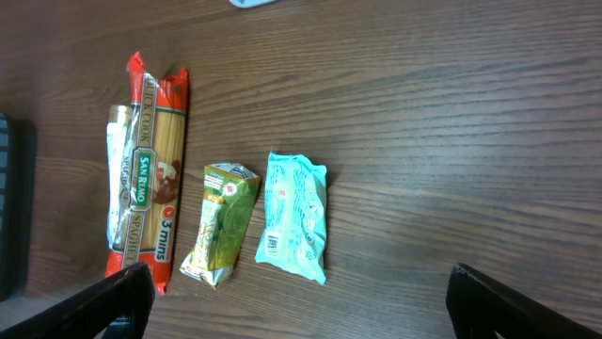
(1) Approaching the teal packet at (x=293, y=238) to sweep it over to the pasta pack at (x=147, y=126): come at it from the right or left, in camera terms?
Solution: right
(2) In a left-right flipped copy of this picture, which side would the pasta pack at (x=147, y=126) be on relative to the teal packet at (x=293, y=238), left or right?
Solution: right
